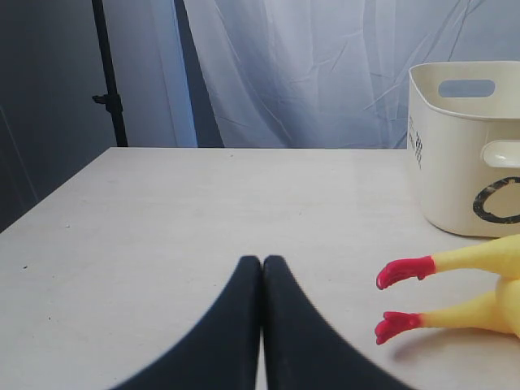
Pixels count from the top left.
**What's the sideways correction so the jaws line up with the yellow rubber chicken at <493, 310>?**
182 millimeters to the right

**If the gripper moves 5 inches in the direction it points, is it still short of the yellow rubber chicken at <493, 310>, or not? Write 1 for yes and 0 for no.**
1

